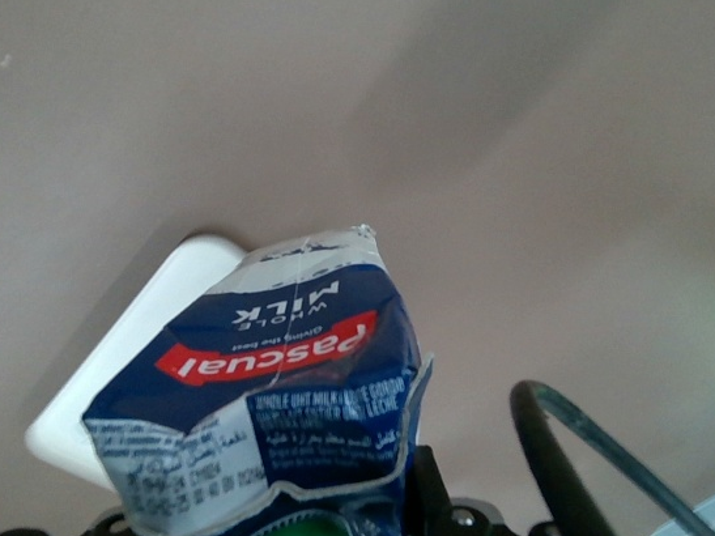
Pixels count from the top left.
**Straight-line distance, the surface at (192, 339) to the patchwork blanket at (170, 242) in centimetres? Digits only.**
No patchwork blanket in this image.

